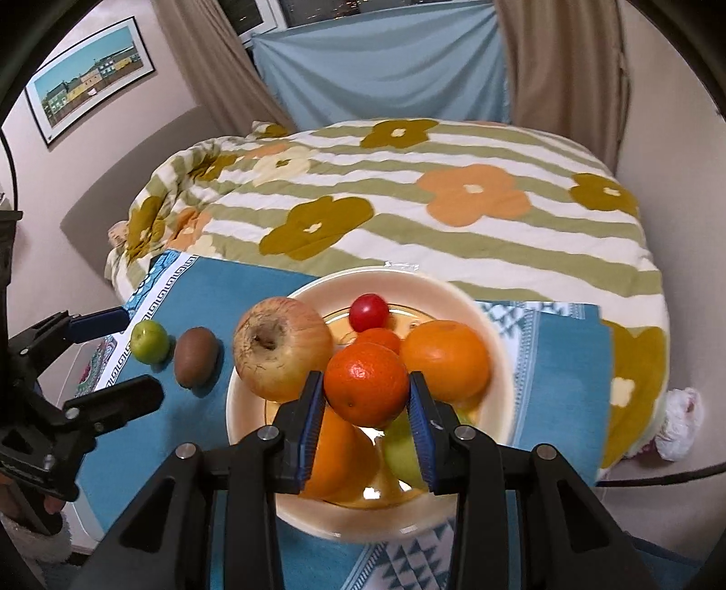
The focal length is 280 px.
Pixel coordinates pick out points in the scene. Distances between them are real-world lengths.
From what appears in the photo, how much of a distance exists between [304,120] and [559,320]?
1680 millimetres

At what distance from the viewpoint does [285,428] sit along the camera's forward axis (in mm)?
81

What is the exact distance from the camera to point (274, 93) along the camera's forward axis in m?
1.197

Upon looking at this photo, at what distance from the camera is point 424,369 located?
155 mm

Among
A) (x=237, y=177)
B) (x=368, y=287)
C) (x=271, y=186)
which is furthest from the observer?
(x=237, y=177)

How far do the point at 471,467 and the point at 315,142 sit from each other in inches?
47.00

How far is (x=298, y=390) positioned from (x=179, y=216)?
1.076 metres

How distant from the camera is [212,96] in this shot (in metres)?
1.132

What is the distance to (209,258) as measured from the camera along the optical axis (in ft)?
1.236

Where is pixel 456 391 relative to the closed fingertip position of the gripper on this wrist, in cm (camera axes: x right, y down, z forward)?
(5.2, 0.9, 1.8)

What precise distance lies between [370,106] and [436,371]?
1.489 meters

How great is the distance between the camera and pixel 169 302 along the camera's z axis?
13.24 inches

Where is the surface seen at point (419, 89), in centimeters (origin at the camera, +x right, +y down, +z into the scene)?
(26.8, -106.2, 100.6)

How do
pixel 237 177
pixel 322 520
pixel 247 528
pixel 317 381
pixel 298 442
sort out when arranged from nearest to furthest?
pixel 247 528 → pixel 298 442 → pixel 317 381 → pixel 322 520 → pixel 237 177

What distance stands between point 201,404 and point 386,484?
7.47 inches

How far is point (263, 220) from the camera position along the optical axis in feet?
2.501

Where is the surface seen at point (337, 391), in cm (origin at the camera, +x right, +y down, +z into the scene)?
(-1.0, 3.2, 10.7)

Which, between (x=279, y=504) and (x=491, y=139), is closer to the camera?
(x=279, y=504)

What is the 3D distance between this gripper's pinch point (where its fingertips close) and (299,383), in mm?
52

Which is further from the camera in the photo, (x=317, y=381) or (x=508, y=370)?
(x=508, y=370)

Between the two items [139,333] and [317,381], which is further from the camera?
[139,333]

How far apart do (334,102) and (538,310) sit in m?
1.527

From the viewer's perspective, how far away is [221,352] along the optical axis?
25.9 cm

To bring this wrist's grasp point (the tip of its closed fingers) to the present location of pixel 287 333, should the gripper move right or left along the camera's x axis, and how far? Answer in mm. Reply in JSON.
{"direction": "left", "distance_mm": 47}

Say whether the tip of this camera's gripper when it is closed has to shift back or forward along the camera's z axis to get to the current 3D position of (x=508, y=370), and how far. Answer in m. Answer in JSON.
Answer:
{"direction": "forward", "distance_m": 0.025}

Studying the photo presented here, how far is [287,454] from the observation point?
7.1 centimetres

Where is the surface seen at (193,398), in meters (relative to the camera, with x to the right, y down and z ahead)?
(-0.172, 0.089, 0.235)
